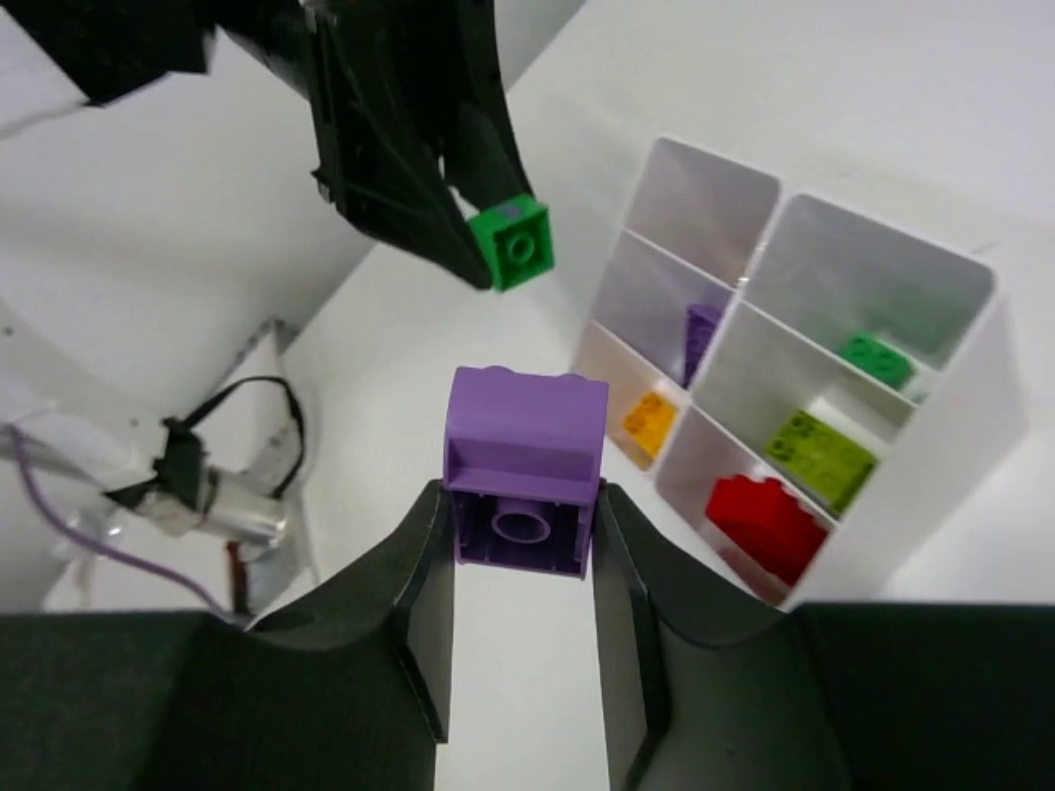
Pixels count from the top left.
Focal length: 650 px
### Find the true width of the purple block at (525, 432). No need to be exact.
Somewhere near 3 centimeters.

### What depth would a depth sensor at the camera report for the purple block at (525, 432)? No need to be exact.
Estimated at 12 centimeters.

